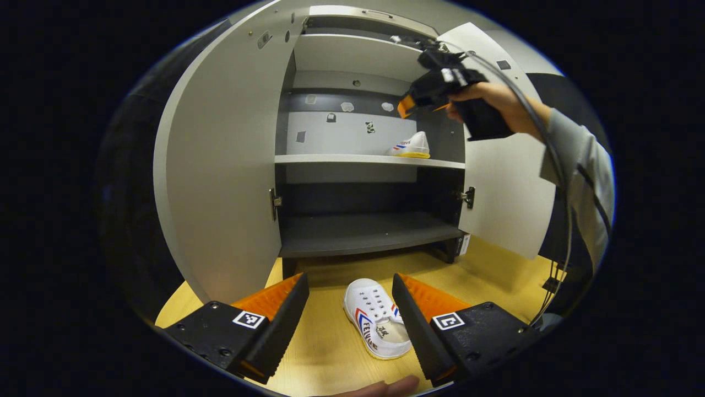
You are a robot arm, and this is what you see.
What distance separates the surface at (493, 218) from the surface at (363, 122)? -> approximately 503 millimetres
Has the surface at (446, 173) got more than 220 millimetres of space between it and the camera? Yes or no? -> yes
What's the distance to the surface at (363, 122) from the camera position? -> approximately 536 millimetres
Which one is deeper in the image, the surface at (264, 183) or the surface at (283, 294)? -> the surface at (264, 183)
Tell me how far into the scene the surface at (413, 232) sits, measured from the camera. -> approximately 388 millimetres
How far off is the surface at (283, 294) from the surface at (413, 232)? -> approximately 345 millimetres
